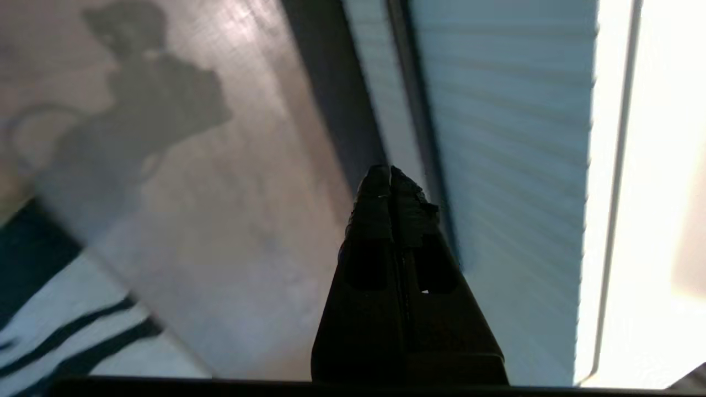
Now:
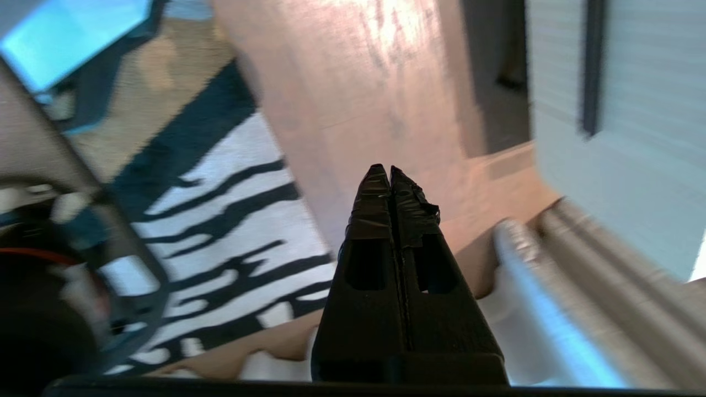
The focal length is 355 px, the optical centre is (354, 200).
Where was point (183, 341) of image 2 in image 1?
out of view
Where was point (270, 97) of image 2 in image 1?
[96, 235]
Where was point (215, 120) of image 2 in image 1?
[20, 273]
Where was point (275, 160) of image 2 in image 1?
[118, 301]
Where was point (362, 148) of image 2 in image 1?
[229, 266]
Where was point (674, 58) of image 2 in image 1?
[505, 241]
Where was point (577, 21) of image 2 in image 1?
[416, 162]
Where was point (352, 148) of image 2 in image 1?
[217, 268]
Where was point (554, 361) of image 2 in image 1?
out of view
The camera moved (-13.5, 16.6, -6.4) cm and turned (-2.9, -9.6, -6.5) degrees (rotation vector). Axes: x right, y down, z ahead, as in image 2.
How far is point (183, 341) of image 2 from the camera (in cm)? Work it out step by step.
Match in image 1: out of view, so can't triangulate
Depth by eye ≈ 84.3 cm
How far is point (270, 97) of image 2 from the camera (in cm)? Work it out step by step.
Match in image 1: (96, 235)
Lens distortion: small
Without the rotation = (96, 235) rotated by (2.9, 9.6, 6.5) degrees = (177, 191)
Shift in y = 191 - 97 = 94 px
Pixels from centre = 191 - 200 = -9 px
Depth = (focal length × move down - pixels from centre × move ahead) / shift = (355 × 16.6 - (-9) × (-6.4)) / 94 = (5893 - 57.6) / 94 = 5835.4 / 94 = 62.1 cm
